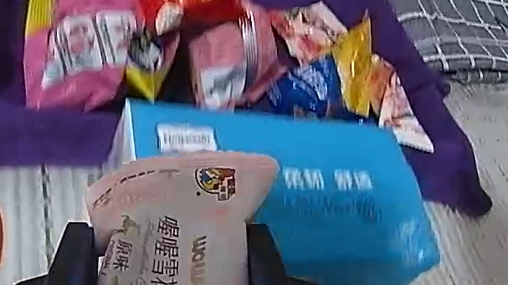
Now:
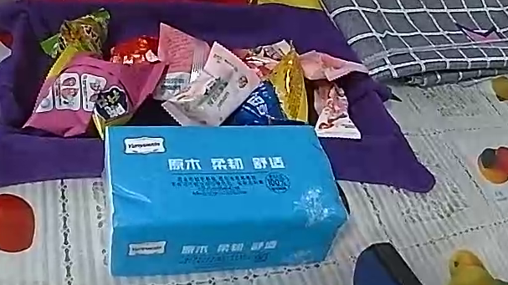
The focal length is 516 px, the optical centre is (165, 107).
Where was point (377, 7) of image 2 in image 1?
out of view
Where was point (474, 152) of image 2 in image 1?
out of view
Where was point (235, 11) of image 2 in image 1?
out of view
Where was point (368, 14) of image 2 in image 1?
out of view
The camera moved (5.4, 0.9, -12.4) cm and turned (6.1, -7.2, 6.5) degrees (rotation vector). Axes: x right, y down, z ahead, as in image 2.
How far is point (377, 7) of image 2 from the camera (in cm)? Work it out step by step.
In image 1: out of view, so can't triangulate
Estimated depth: about 56.3 cm
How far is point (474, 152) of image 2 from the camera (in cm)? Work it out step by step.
In image 1: out of view, so can't triangulate
Estimated depth: about 45.6 cm
